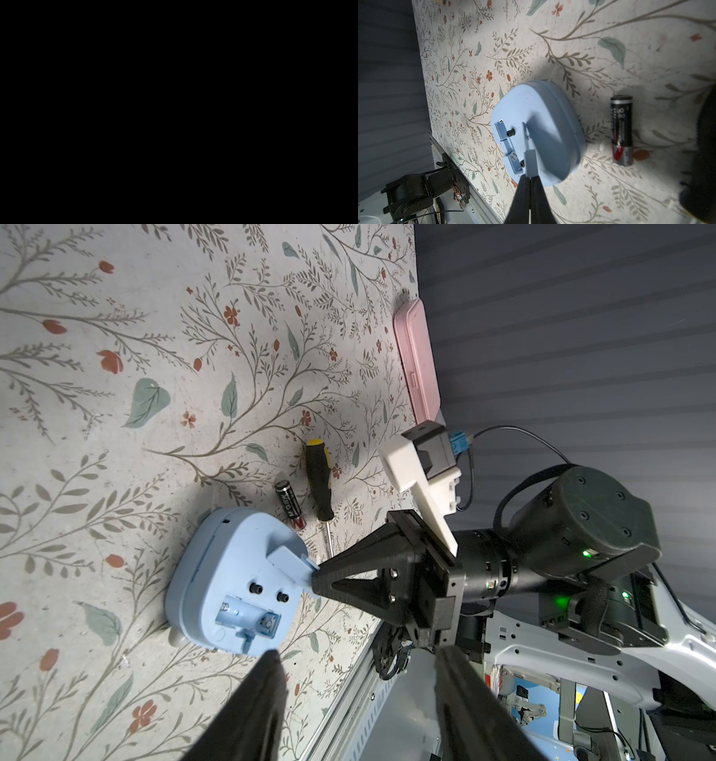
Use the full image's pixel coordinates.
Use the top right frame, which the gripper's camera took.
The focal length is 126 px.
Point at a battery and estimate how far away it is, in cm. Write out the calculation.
Pixel: (621, 130)
Opposite edges: (621, 95), (622, 165)
Apparent size = sqrt((622 - 621)**2 + (165 - 95)**2) = 70 px
True size ~ 4.8 cm
Depth = focal length * true size / apparent size = 126 * 4.8 / 70 = 8.6 cm
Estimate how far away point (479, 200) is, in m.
0.320
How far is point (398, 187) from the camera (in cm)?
30.8
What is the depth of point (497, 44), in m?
0.181
